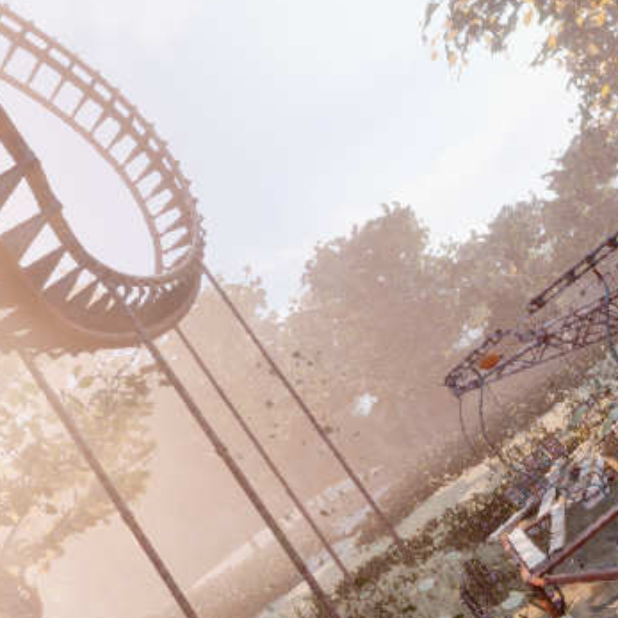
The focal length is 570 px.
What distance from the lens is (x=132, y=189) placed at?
23.0 meters

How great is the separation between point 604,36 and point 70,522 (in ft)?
208

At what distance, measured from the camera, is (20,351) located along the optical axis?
37.0 ft

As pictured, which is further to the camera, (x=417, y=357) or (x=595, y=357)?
(x=417, y=357)

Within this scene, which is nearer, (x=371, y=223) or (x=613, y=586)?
(x=613, y=586)

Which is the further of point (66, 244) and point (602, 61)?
point (602, 61)

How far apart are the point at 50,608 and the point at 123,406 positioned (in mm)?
70098

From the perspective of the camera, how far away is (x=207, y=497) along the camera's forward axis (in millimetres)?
59911

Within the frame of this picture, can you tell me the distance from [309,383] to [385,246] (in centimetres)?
2166

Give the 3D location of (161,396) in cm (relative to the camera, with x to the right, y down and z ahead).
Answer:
(-1644, 1025, 6456)

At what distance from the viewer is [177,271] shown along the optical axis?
16.7m

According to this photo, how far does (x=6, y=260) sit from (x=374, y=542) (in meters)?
21.3

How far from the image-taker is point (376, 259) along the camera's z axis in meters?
67.7

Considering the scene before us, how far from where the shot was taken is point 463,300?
210 feet

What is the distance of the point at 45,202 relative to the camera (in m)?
8.88

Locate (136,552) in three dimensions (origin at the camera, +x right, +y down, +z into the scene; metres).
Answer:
(-18.53, 26.58, 59.65)

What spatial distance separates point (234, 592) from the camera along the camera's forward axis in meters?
42.8

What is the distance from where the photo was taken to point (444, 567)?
13644 mm

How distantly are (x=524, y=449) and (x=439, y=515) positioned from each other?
4617mm

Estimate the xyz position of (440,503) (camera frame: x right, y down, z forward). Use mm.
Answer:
(5888, 8692, 24003)

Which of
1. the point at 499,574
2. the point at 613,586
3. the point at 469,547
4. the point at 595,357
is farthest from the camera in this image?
the point at 595,357

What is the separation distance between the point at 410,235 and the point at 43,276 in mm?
62408

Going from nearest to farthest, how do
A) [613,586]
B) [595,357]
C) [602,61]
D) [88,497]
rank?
1. [613,586]
2. [88,497]
3. [595,357]
4. [602,61]
